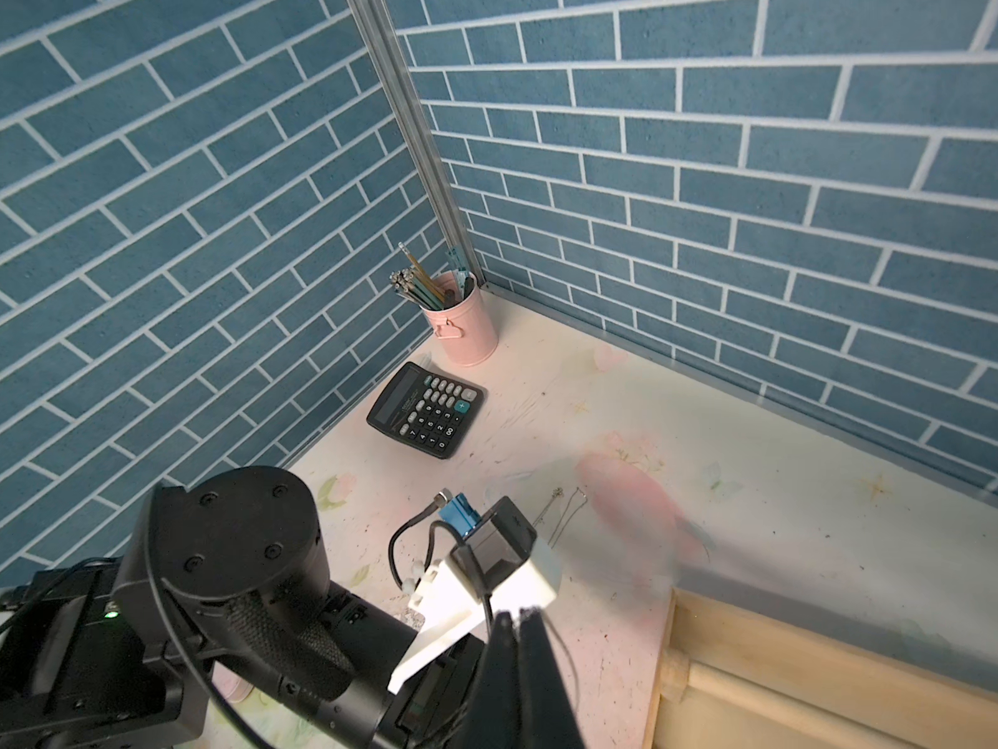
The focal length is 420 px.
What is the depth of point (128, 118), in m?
0.449
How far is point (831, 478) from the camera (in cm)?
45.5
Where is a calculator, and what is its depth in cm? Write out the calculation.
Position in the image: (425, 409)
Edge pixels: (409, 445), (440, 374)
Span in the image = √((440 - 409)² + (445 - 374)²) = 77 px
True span ≈ 11.6 cm
Depth = focal length · true span / span in the image = 420 · 11.6 / 77 = 63.3 cm
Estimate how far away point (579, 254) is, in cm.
61.4
